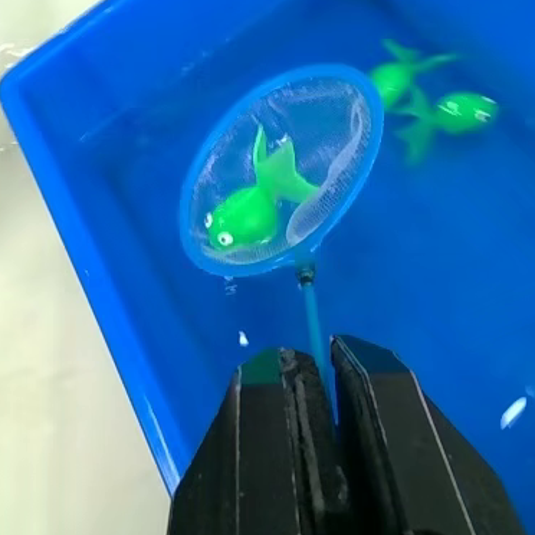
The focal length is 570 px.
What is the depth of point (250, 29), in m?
0.271
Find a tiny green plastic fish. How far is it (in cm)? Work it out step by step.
Location: (465, 111)
Opposite edges: (397, 134), (474, 93)
Size in the image = √((474 − 397)² + (134 − 93)²) = 87 px
True size ≈ 3.2 cm
Distance = focal length × true size / size in the image = 570 × 3.2 / 87 = 21.0 cm
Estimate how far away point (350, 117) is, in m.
0.177
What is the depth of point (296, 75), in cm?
18.6
